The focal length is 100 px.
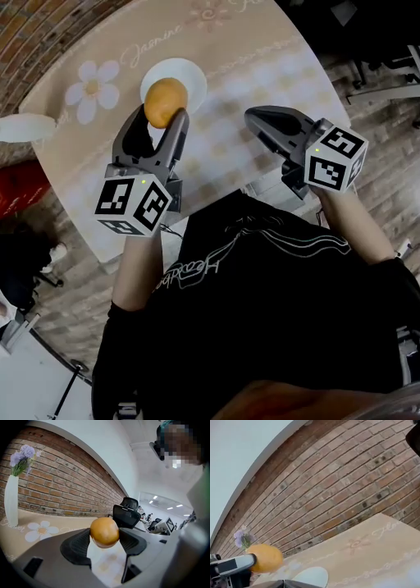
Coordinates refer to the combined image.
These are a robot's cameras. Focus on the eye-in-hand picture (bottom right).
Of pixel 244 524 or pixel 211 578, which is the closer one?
pixel 211 578

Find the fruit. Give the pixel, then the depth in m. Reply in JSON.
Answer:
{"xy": [264, 558], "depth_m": 0.154}

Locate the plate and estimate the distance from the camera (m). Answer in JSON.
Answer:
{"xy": [312, 576], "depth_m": 0.263}

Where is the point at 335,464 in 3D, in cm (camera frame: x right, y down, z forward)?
(13.5, -25.8, 66.2)

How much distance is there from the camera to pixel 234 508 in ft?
2.688

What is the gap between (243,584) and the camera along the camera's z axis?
0.419ft

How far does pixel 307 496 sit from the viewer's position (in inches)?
27.47

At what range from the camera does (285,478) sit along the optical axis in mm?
715

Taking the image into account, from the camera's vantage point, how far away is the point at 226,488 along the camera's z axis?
0.655 metres

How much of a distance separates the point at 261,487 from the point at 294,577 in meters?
0.732

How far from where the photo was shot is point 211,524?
0.752 m

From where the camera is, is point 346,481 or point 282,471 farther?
point 282,471

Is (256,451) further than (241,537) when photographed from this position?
Yes

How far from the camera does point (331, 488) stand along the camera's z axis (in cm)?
67.2

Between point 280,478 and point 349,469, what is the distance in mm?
482

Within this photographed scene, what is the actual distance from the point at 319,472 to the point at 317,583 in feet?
2.061

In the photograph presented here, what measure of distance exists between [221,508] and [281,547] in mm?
748

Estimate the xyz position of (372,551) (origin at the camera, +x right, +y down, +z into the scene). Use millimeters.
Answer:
(176, 125, 260)

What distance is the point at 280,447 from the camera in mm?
702
